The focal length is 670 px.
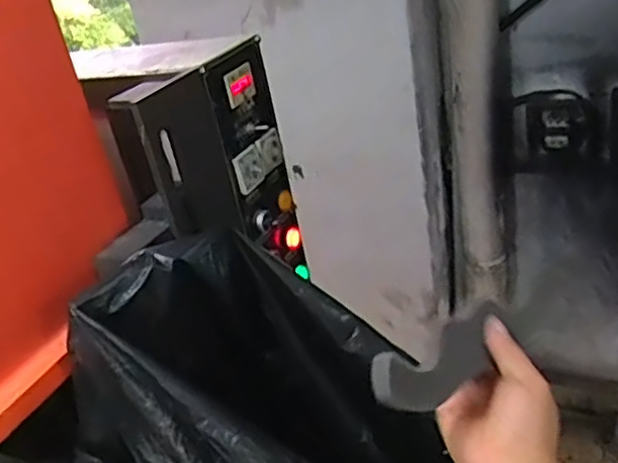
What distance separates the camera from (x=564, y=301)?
1.843 metres

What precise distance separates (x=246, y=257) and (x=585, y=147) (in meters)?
1.062

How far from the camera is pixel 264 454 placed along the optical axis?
585 millimetres

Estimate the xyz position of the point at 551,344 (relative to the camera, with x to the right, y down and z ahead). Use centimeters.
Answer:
(70.6, 32.8, 198.5)

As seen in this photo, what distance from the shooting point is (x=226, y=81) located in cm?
78.7

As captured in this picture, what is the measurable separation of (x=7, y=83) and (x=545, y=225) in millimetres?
1389

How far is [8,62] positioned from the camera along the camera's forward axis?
1.953ft

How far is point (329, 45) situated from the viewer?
1.437 metres

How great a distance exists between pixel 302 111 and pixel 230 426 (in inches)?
43.26

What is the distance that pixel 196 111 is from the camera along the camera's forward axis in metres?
0.735

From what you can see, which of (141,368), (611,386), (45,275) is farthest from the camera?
(611,386)

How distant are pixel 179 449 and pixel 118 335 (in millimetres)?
116

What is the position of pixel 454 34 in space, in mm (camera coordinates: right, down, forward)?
(299, -404, 1394)

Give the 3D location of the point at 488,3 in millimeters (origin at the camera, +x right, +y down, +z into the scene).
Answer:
(338, -431, 1284)

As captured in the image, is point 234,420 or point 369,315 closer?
point 234,420

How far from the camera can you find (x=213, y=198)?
777 millimetres

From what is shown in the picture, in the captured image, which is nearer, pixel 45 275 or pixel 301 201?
pixel 45 275

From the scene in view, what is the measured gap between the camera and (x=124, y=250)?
2.358 feet

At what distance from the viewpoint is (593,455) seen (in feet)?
6.091

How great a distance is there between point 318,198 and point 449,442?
124.2cm

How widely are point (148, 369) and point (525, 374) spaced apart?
1.014 feet

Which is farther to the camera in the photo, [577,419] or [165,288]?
[577,419]

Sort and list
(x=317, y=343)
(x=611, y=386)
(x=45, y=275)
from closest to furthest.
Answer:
(x=45, y=275) < (x=317, y=343) < (x=611, y=386)
